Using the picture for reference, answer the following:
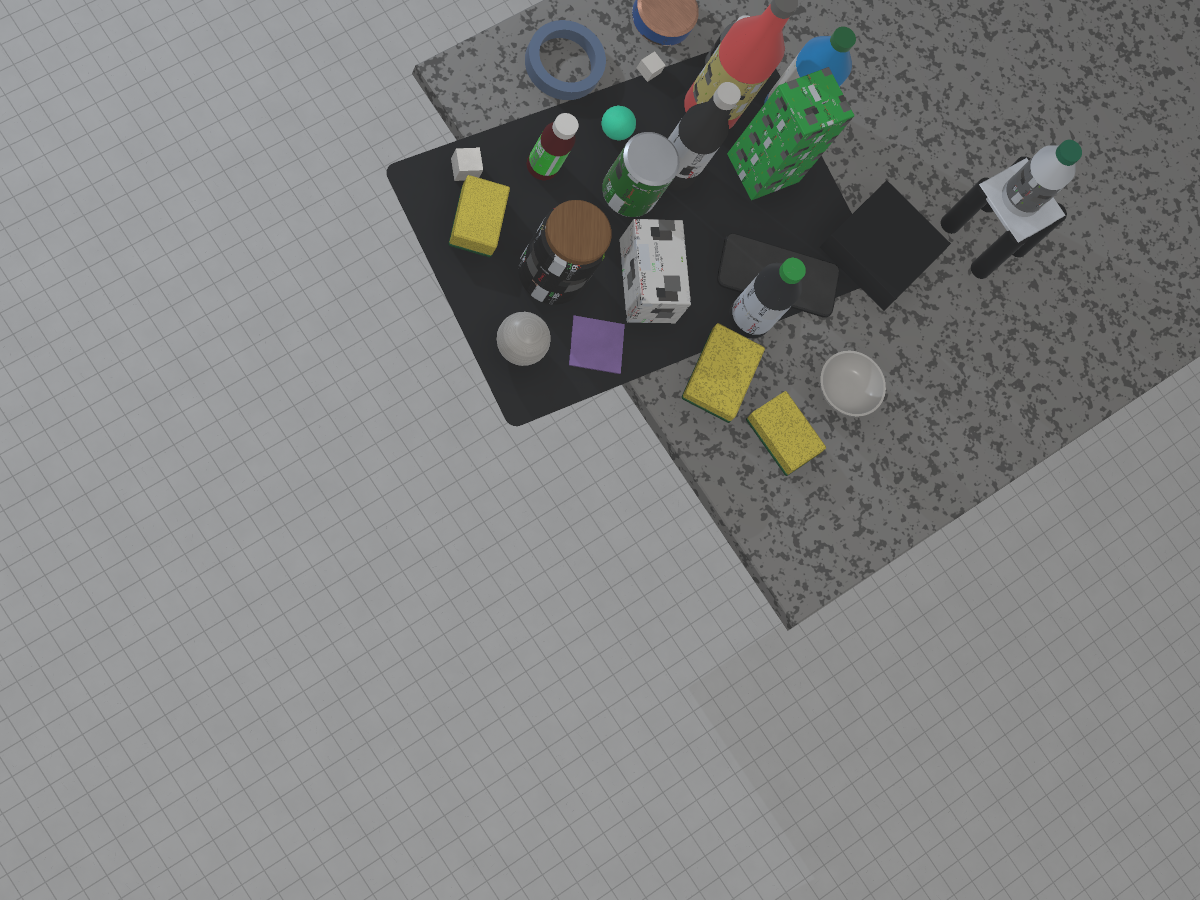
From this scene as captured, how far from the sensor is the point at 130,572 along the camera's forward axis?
11.913 feet

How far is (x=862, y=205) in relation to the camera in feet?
10.541

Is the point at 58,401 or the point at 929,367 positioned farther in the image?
the point at 58,401

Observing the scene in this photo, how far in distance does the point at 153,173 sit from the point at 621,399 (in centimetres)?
82.1

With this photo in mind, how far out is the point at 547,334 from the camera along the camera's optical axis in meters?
3.026

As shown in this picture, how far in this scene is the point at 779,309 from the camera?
3.064m

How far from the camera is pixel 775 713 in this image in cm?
383.2

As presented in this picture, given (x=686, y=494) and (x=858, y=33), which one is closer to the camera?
(x=858, y=33)

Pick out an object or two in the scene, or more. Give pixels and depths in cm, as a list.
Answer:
- bowl [852, 383]: 317.7 cm
- ball [523, 338]: 300.6 cm

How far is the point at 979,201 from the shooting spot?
3.190 meters

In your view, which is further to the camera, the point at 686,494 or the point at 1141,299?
the point at 686,494

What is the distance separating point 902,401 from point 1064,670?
97.0cm

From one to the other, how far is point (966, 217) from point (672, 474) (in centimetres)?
84.2

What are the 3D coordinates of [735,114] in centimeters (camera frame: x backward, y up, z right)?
(-319.0, 43.8, 17.7)

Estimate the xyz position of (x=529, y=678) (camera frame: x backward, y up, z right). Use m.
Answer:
(-3.744, -0.350, -0.108)

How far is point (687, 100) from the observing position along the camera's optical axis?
322.7 cm

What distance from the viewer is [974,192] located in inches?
125.45

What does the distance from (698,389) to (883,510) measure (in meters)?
0.289
